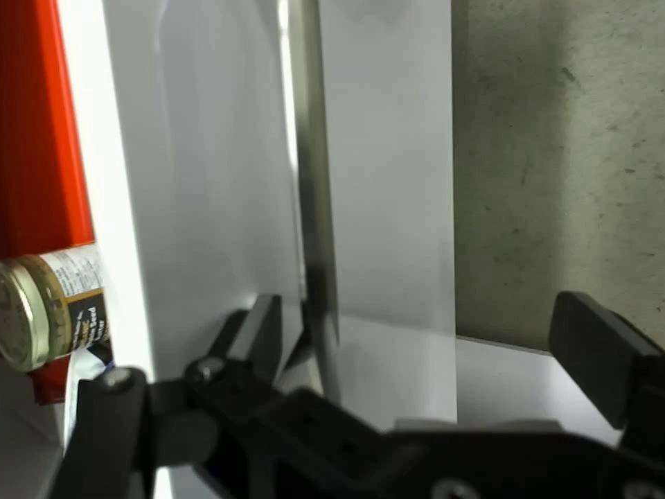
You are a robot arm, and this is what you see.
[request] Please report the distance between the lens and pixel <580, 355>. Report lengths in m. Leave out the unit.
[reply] 0.148
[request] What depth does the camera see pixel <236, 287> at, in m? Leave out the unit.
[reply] 0.149
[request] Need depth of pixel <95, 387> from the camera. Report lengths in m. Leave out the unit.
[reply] 0.103
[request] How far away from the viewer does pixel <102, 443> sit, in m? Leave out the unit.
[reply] 0.088
